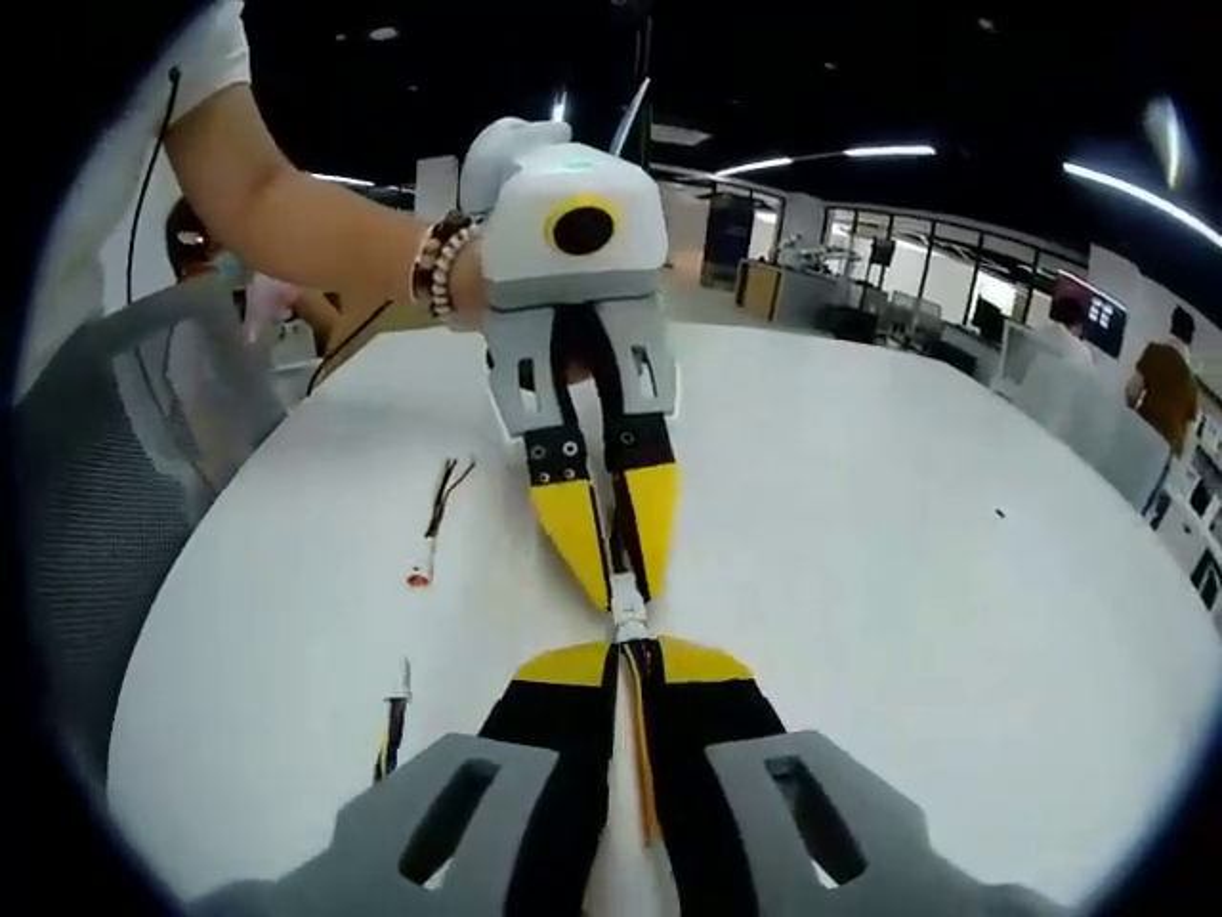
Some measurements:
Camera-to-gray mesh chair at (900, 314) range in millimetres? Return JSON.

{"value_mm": 3701}

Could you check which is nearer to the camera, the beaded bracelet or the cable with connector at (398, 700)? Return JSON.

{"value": "cable with connector"}

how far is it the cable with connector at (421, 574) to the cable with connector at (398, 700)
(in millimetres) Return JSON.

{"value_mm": 61}

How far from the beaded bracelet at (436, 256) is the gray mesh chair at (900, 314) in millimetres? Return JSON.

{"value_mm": 5113}

